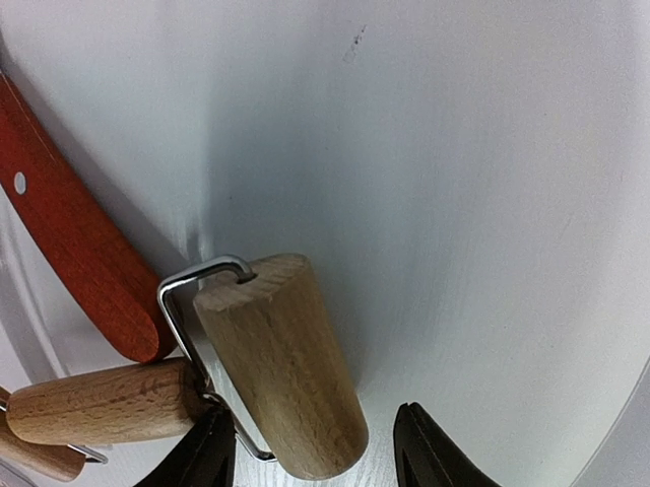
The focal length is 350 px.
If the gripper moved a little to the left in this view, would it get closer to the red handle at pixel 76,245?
yes

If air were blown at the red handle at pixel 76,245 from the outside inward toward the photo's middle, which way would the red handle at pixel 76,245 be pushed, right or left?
right

